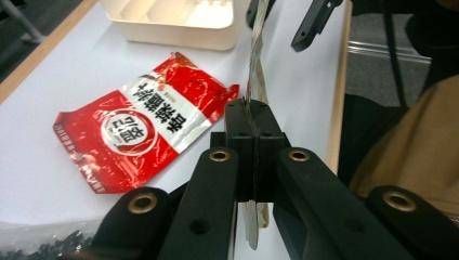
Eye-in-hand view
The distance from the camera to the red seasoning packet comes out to 315 mm.
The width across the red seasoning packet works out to 208 mm.
